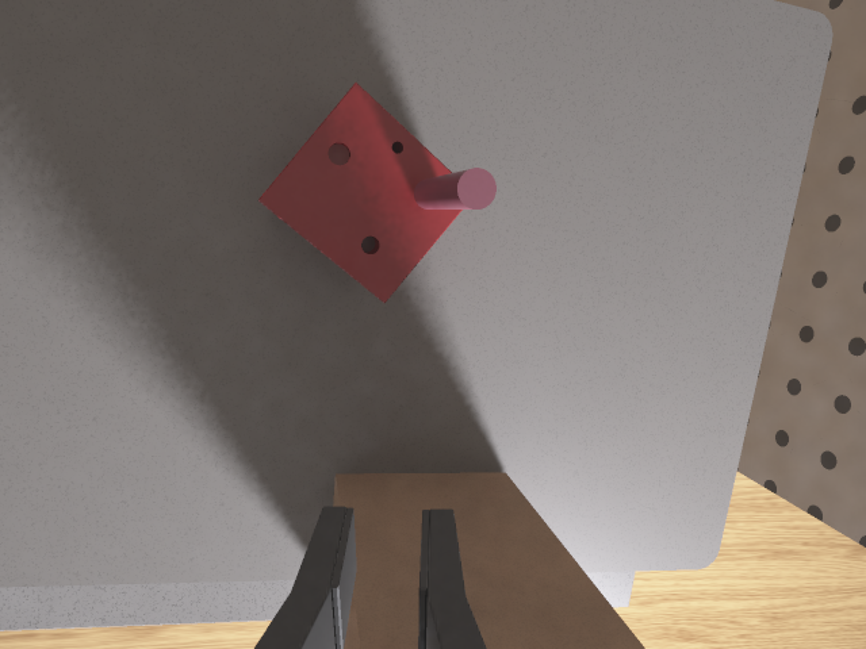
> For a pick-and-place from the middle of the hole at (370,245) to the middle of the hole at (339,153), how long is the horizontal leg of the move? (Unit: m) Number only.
0.04
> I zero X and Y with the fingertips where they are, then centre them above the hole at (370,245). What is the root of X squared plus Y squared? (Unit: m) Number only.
0.06
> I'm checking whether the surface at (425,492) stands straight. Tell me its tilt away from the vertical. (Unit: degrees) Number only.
0
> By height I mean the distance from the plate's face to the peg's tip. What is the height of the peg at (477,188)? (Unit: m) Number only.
0.07
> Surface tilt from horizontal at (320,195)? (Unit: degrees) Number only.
0
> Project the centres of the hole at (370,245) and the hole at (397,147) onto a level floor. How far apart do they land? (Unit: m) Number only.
0.04
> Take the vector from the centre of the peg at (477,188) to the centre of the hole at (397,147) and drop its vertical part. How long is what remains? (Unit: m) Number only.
0.02
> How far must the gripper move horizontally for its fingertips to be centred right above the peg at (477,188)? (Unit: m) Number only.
0.09
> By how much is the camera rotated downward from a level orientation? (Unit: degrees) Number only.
73
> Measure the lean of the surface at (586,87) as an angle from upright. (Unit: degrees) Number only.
90
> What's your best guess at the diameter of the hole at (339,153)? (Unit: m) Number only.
0.01
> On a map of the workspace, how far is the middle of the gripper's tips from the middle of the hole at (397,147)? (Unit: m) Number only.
0.11
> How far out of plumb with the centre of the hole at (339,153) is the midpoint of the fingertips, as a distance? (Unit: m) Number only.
0.10
